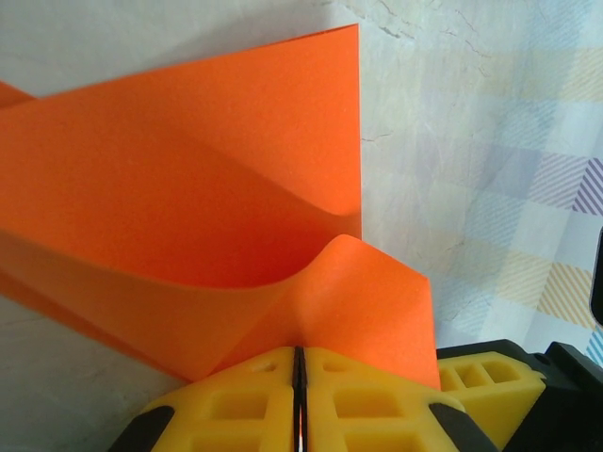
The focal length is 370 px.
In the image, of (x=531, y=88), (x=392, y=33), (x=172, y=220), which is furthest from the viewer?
(x=531, y=88)

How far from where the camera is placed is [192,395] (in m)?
0.07

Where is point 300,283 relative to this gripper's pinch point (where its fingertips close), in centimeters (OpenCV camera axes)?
(0.0, -2.2, -0.7)

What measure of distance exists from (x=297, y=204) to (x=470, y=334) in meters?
0.24

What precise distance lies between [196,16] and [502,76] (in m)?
0.16

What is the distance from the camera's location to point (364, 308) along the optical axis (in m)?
0.10

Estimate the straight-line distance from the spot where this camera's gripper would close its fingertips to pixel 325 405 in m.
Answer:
0.03

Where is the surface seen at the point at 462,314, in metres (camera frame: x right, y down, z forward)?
(0.103, 0.054, 0.229)

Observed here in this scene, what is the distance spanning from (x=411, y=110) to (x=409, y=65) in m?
0.01

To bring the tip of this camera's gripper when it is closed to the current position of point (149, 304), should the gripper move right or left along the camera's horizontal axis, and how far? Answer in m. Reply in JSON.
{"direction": "left", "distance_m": 0.025}

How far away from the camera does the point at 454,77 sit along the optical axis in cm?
12.8

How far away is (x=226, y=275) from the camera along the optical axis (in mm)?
71

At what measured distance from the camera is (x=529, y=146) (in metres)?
0.24

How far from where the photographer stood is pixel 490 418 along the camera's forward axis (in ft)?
0.42

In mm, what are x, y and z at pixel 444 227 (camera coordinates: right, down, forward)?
(65, 0, 162)

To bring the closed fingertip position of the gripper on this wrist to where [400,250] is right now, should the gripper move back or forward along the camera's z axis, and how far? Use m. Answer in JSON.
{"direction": "forward", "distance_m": 0.042}

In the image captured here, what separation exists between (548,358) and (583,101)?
0.32 meters

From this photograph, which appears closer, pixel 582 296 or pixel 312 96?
pixel 312 96

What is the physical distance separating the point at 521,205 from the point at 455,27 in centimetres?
19.8

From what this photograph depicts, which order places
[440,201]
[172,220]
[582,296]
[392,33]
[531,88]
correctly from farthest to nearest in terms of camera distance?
[582,296] → [531,88] → [440,201] → [392,33] → [172,220]

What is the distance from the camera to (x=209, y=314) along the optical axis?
0.07 m

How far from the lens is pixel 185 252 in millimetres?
64

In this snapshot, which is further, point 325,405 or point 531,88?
point 531,88

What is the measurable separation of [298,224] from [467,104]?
4.03 inches

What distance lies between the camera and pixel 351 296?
0.312 feet

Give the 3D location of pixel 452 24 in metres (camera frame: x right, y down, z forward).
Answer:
(0.050, -0.064, 0.116)
